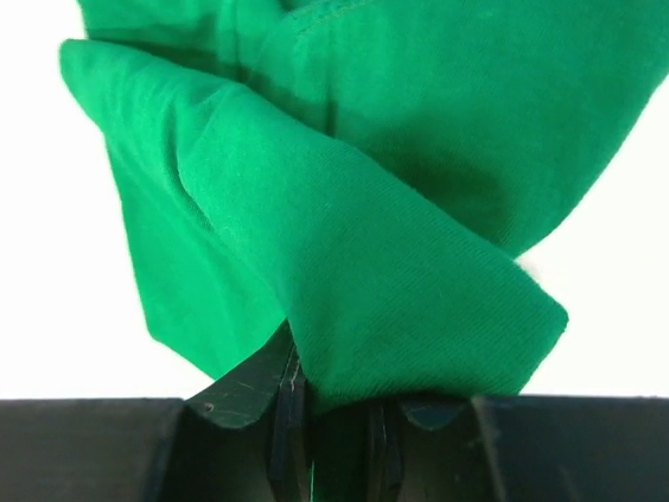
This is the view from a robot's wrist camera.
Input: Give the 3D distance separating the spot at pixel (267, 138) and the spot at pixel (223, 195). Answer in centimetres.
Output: 2.1
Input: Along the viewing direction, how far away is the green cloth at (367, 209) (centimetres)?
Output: 10.5
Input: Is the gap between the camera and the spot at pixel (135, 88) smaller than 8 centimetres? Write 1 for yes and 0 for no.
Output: 0
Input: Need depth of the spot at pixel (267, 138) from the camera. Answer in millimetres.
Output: 130
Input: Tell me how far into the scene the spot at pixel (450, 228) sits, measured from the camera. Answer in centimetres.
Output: 10.0
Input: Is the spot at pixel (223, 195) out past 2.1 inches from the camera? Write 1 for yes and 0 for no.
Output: 1
